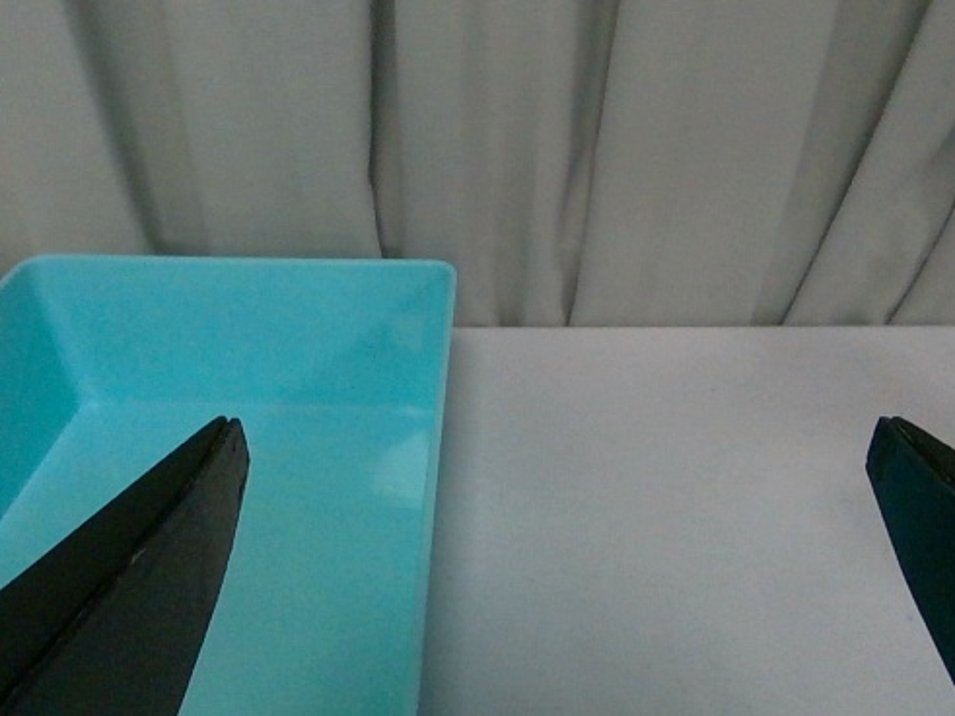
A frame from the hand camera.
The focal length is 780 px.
how far do I still have to push forward to be even with the turquoise plastic bin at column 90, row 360
Answer:
0.291 metres
Is the tool tip left of the turquoise plastic bin? Answer yes or no.
Answer:
no
